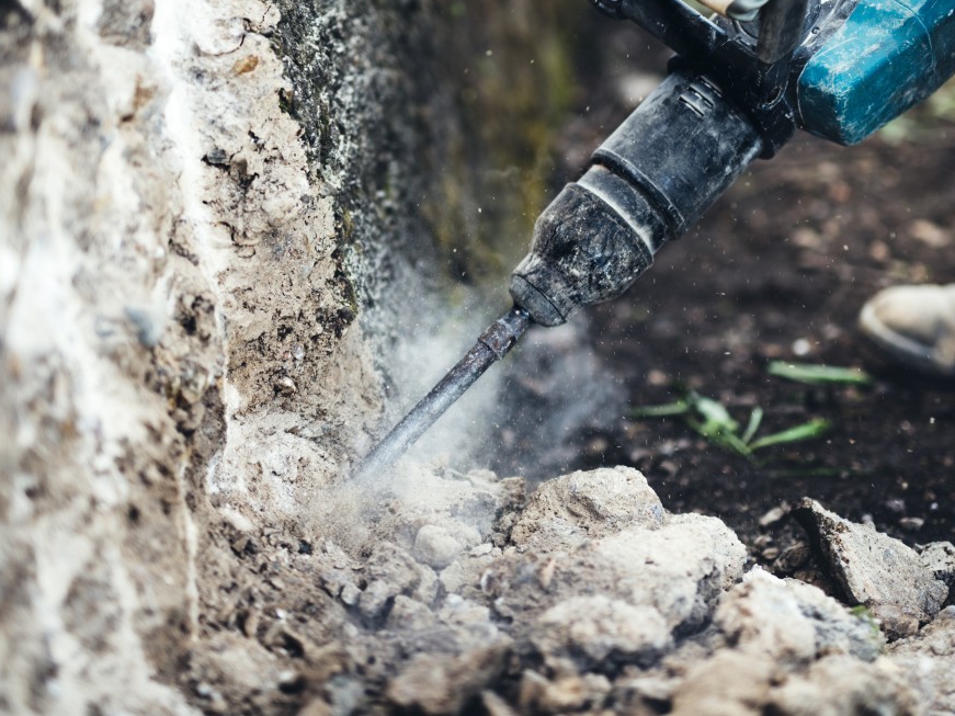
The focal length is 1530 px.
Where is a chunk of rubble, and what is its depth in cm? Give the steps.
Pixel: (612, 552)
Edge pixels: (502, 552), (746, 557)
Size in the image = √((746 − 502)² + (557 − 552)²) = 244 px
Actual size ≈ 15.3 cm
Distance from the camera = focal length × actual size ÷ size in the image = 1530 × 15.3 ÷ 244 = 95.9 cm
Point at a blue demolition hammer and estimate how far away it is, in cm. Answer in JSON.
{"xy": [808, 68], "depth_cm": 105.2}
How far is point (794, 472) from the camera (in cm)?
129.4
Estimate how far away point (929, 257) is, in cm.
166.7
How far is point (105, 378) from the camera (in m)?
0.878
